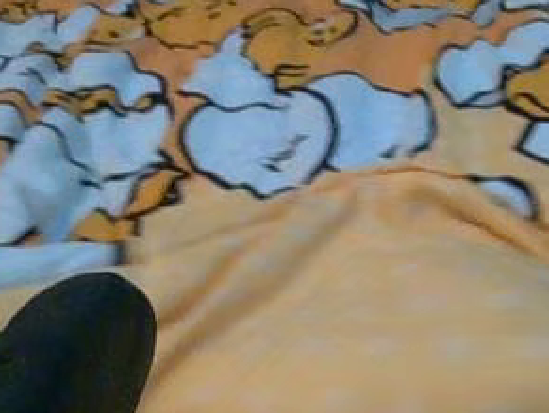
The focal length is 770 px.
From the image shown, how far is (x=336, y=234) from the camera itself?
0.339 m

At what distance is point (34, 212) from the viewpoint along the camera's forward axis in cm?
44.6

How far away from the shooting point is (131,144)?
528 mm

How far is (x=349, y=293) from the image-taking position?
29.4 centimetres

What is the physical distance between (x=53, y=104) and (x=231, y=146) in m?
0.163

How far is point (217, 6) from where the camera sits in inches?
29.71

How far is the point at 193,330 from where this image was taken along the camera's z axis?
0.291 meters

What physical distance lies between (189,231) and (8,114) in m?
0.248

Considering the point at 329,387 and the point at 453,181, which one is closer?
the point at 329,387

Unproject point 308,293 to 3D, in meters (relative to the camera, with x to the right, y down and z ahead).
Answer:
(0.013, 0.035, 0.303)

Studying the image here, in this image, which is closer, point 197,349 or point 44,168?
point 197,349

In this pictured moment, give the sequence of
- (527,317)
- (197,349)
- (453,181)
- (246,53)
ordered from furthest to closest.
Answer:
(246,53) > (453,181) > (197,349) > (527,317)

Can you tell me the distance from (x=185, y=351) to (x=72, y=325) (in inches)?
8.05

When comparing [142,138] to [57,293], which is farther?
[142,138]

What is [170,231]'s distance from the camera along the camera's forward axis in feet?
1.395

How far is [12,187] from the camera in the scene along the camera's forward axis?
1.515 ft

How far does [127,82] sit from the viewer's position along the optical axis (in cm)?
62.6

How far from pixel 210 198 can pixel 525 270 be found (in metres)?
0.220

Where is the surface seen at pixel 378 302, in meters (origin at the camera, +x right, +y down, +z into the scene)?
(0.038, 0.036, 0.280)

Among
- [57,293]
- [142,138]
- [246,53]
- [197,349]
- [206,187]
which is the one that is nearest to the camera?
[57,293]

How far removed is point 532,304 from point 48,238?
0.278 meters

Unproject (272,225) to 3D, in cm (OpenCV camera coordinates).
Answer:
(-0.1, 0.9, 35.1)

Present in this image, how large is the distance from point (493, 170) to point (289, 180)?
0.375ft
